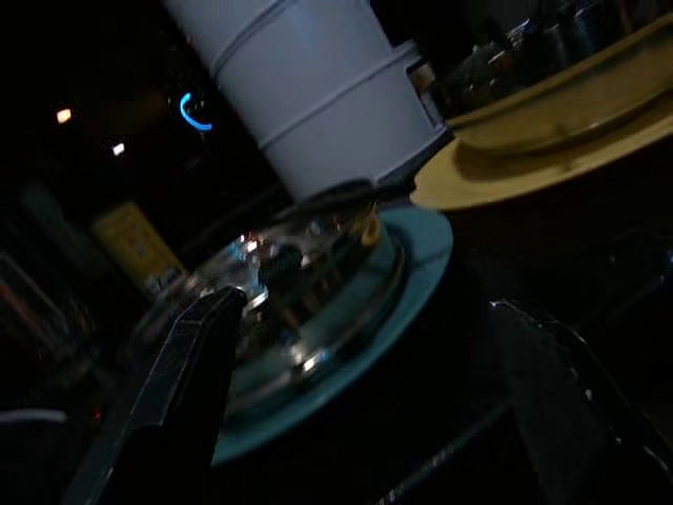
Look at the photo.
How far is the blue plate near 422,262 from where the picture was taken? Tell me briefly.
It's roughly 20.5 cm from the lens.
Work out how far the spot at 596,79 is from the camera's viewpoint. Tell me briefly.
I'd estimate 21.1 cm.
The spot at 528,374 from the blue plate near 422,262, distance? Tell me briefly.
About 12.0 cm apart.
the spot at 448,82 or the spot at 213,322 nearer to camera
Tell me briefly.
The spot at 213,322 is in front.
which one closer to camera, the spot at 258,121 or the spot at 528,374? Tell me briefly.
The spot at 528,374 is nearer.
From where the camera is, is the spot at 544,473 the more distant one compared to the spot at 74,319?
no
